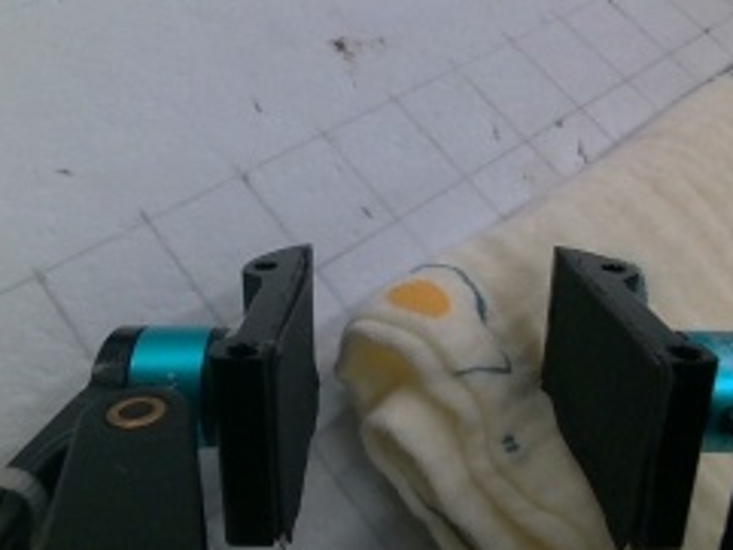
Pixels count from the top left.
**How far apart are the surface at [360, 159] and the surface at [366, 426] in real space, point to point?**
about 59 millimetres

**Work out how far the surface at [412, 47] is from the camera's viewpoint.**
about 153 millimetres

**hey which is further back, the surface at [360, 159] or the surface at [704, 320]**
the surface at [360, 159]

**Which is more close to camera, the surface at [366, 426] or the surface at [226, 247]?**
the surface at [366, 426]

